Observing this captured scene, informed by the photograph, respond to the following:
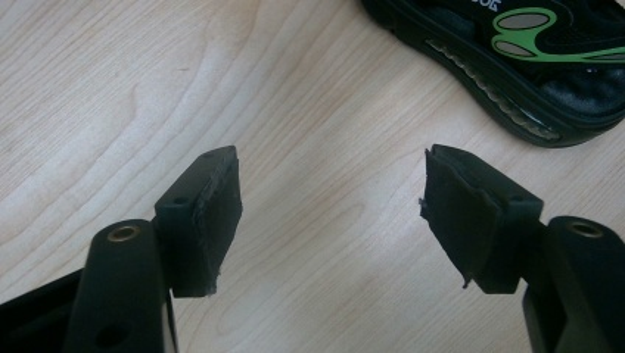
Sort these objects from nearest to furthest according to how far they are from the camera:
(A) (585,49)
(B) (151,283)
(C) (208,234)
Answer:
1. (B) (151,283)
2. (C) (208,234)
3. (A) (585,49)

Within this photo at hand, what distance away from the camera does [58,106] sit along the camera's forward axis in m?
0.17

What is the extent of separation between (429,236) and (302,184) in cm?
7.5

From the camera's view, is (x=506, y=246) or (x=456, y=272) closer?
(x=506, y=246)

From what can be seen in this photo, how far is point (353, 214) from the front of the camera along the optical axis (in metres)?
0.17

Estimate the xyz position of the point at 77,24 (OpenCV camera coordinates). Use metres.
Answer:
(-0.128, -0.083, 0.173)

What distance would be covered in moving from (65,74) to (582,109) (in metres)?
0.27

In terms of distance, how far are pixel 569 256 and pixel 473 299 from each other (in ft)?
0.43

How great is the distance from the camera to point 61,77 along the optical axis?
172 mm

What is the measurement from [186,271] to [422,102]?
15.2 cm

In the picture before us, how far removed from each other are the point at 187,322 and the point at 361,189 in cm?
11.7

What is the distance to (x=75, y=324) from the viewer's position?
0.163ft

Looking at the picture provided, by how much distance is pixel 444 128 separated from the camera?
0.586 ft

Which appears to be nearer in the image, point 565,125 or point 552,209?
point 565,125

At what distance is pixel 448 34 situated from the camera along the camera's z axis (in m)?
0.16

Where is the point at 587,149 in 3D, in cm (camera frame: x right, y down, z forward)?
(15.8, -1.5, 18.1)

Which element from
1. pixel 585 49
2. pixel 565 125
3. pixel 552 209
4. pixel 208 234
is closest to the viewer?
pixel 208 234

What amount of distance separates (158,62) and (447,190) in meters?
0.16

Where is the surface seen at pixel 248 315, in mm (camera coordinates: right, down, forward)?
(-33, 75, 170)

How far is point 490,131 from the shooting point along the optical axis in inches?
7.07

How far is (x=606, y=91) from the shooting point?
6.06 inches

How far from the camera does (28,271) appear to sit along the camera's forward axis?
0.17 meters

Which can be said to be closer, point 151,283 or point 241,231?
point 151,283
